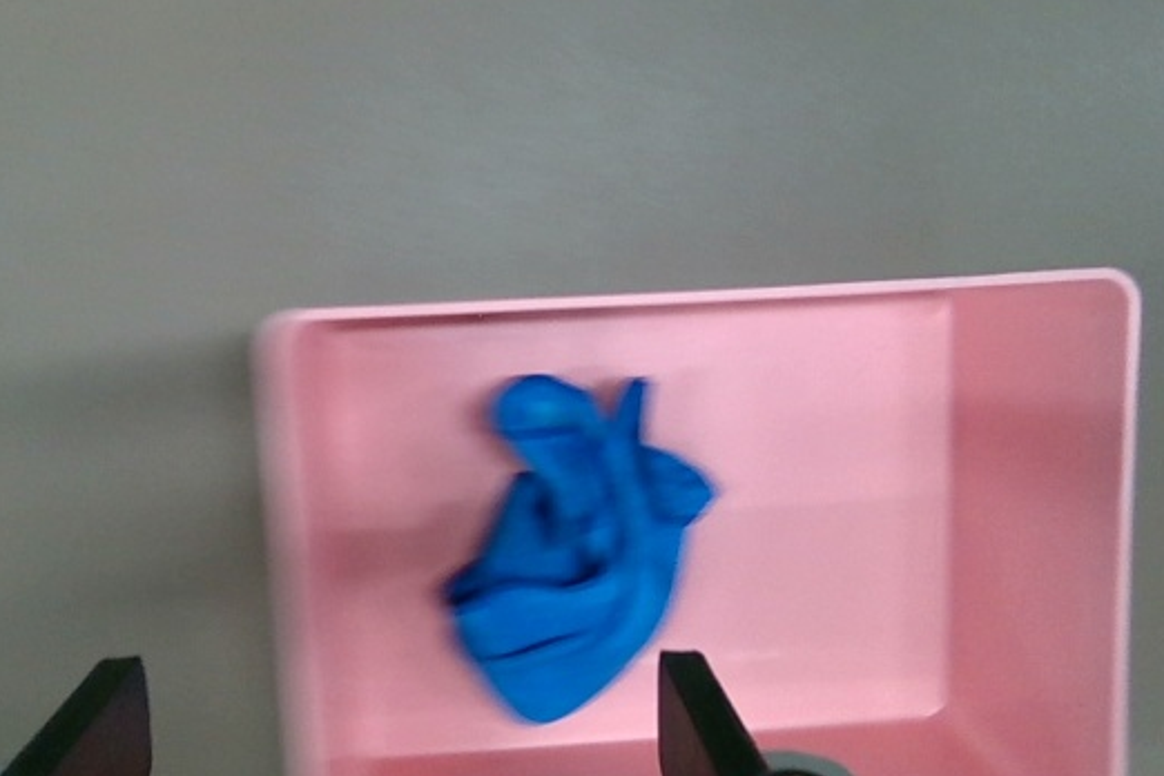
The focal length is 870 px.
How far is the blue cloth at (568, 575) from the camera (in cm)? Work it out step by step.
Real size ≈ 15.6 cm
Opposite edges: (530, 718), (615, 406)
Apparent size = √((615 − 530)² + (718 − 406)²) = 323 px
Depth = focal length × real size / apparent size = 870 × 15.6 / 323 = 42.0 cm
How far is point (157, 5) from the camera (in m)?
0.38
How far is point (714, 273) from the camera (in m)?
0.41
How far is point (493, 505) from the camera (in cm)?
41.3
